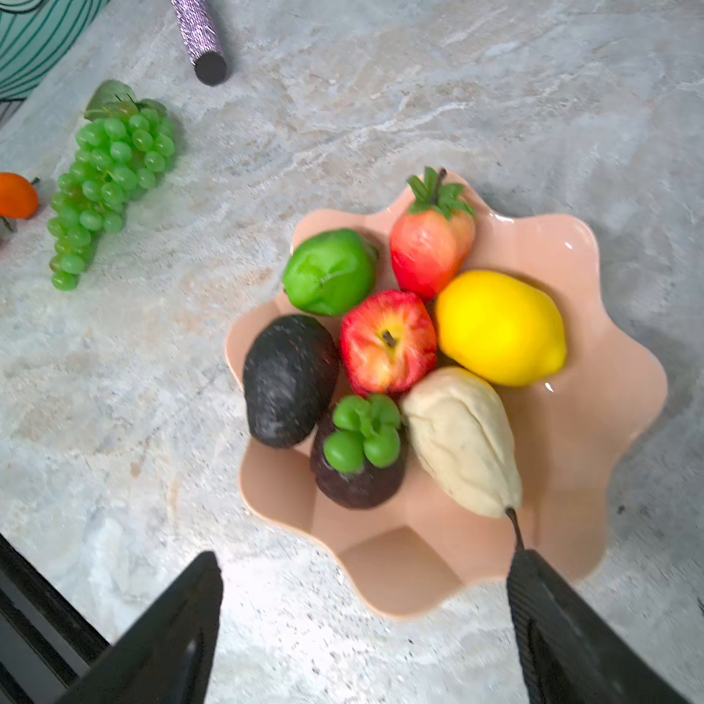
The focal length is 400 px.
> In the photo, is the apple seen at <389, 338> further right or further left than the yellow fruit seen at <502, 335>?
Left
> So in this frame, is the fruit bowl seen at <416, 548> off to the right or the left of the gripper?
Right
